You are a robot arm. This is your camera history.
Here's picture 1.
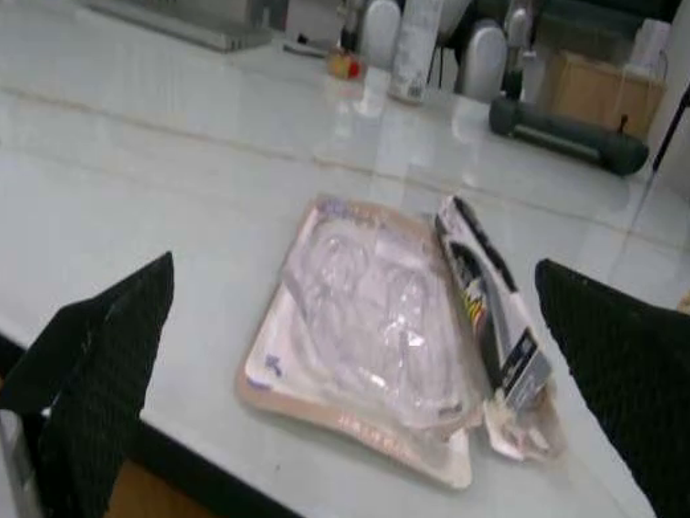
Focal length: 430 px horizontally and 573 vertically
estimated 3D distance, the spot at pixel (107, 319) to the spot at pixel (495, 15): 1.02 m
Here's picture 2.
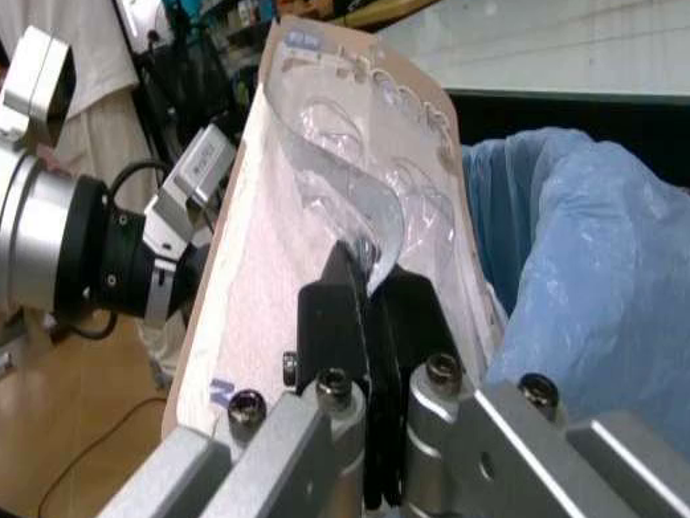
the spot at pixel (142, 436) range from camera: 1.39 m
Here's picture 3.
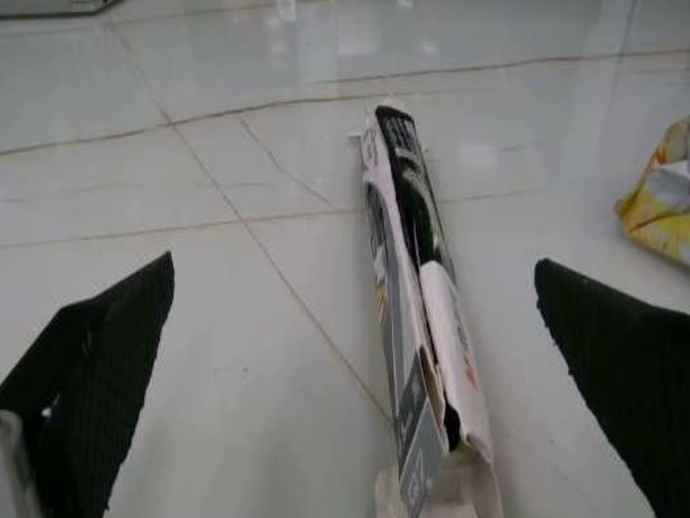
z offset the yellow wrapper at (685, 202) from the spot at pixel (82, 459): 0.11 m
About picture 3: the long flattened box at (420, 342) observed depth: 0.12 m
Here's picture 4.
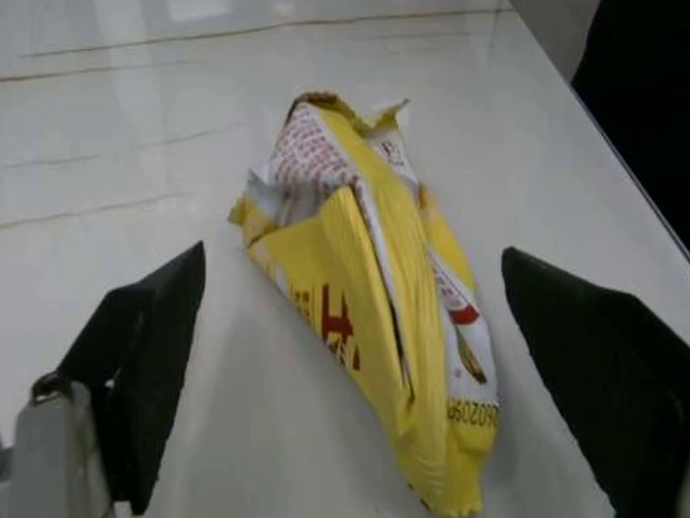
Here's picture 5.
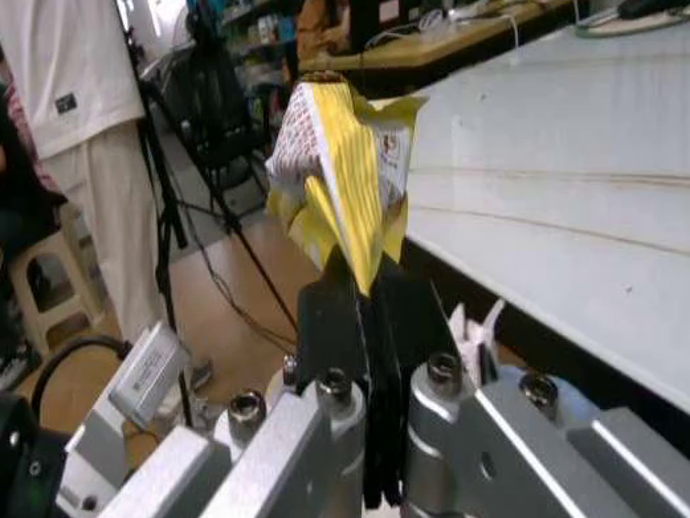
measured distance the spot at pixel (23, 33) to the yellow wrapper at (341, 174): 1.21 m
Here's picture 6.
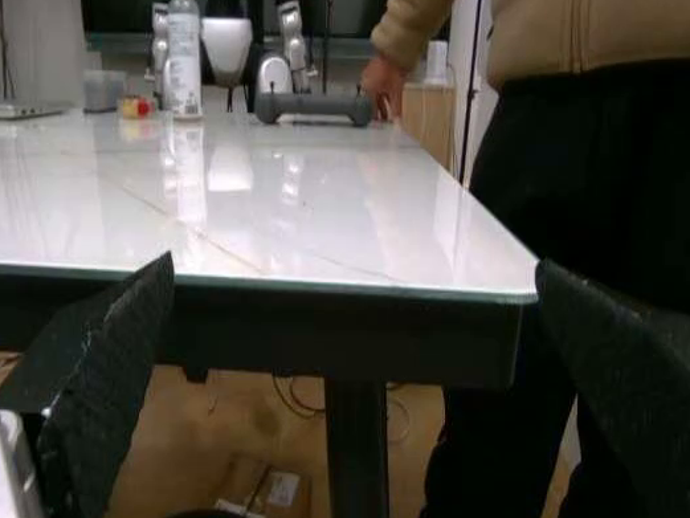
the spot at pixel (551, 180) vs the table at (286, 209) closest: the table at (286, 209)
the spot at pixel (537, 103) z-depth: 0.49 m
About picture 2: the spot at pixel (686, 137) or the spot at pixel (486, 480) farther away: the spot at pixel (686, 137)
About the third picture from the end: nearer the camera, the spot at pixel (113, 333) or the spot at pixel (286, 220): the spot at pixel (113, 333)
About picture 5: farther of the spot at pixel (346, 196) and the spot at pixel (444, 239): the spot at pixel (444, 239)
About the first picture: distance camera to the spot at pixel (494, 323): 0.21 m
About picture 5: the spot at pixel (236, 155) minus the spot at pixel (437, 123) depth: 2.43 m
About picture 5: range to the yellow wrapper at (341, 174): 0.12 m
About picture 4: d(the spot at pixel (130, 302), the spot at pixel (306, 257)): 0.05 m
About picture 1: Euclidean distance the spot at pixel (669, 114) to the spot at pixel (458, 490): 2.08 m
